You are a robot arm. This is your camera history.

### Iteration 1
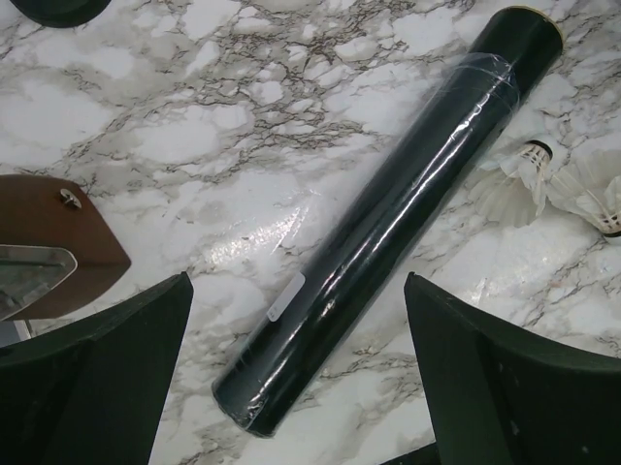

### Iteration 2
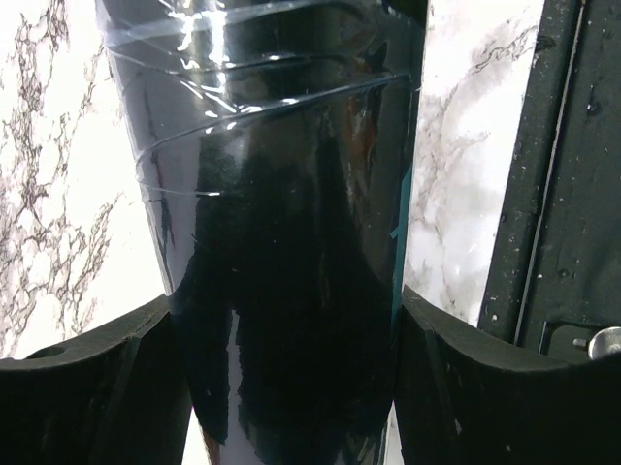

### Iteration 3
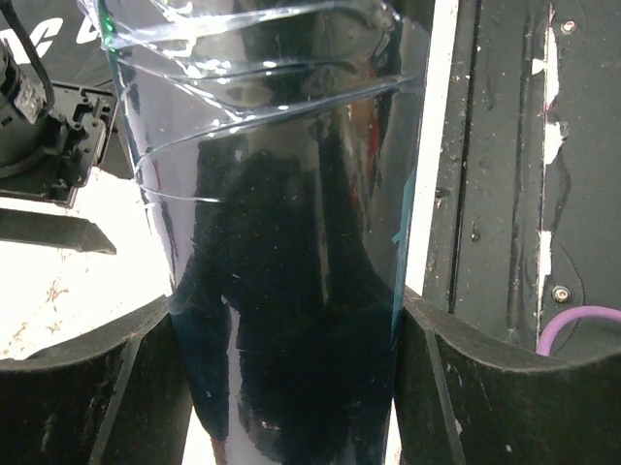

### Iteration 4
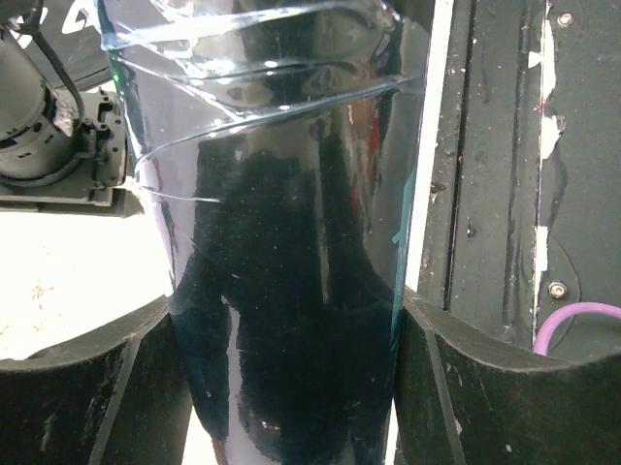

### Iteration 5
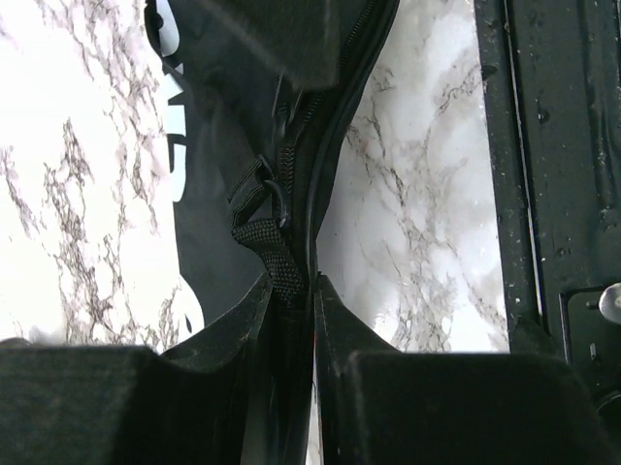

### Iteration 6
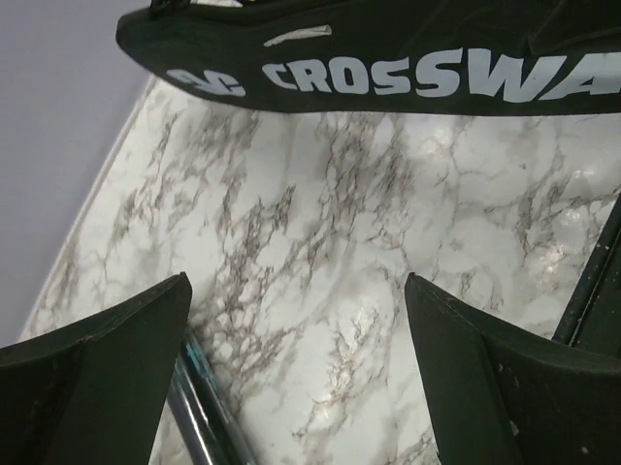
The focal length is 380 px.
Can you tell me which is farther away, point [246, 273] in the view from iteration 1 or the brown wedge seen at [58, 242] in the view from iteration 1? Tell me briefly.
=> Point [246, 273] in the view from iteration 1, by depth.
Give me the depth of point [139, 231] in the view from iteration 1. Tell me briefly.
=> 35.5 cm.
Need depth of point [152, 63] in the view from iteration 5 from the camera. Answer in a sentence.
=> That's 34.1 cm.
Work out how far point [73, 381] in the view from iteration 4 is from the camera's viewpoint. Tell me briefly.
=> Estimated at 6.4 cm.
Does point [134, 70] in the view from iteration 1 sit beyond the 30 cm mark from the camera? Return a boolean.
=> True
